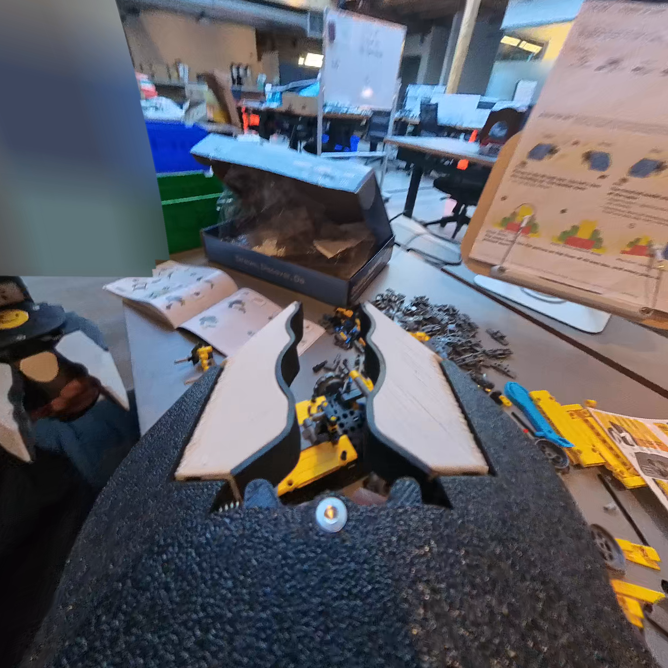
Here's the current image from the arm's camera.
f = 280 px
the spot at pixel (366, 21) camera depth	247.1 cm
the spot at pixel (14, 411) camera depth	20.9 cm
the spot at pixel (661, 547) camera depth	24.1 cm
the spot at pixel (660, 650) camera depth	18.9 cm
the spot at pixel (599, 253) camera depth	42.2 cm
the spot at pixel (653, 318) camera depth	40.6 cm
the spot at pixel (660, 650) to the spot at pixel (599, 253) straight line	44.4 cm
